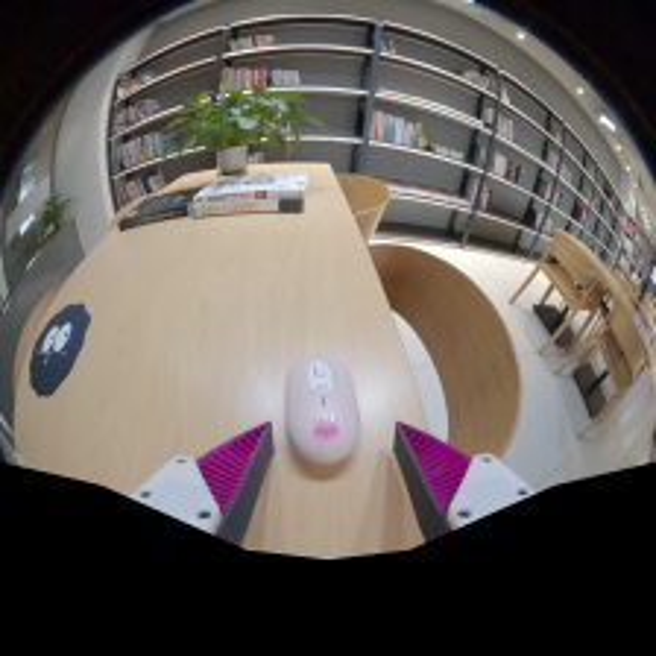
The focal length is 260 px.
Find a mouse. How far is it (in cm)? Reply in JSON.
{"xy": [323, 408], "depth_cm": 18.6}
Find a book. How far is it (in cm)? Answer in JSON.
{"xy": [177, 203], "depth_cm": 51.6}
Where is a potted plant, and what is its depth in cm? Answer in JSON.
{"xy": [226, 124], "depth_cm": 46.3}
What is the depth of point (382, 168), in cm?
191.3
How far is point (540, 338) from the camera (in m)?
1.428
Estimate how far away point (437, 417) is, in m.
1.045
